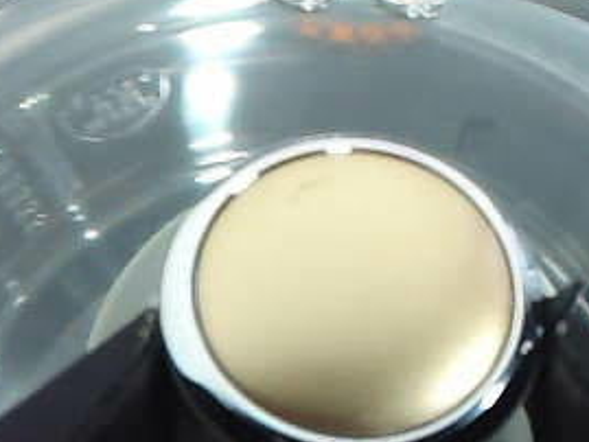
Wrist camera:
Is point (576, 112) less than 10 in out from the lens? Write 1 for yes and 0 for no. 1
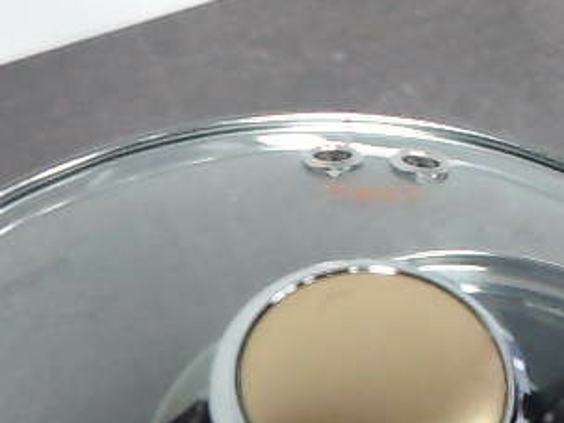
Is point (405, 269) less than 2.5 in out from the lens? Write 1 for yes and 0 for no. 0
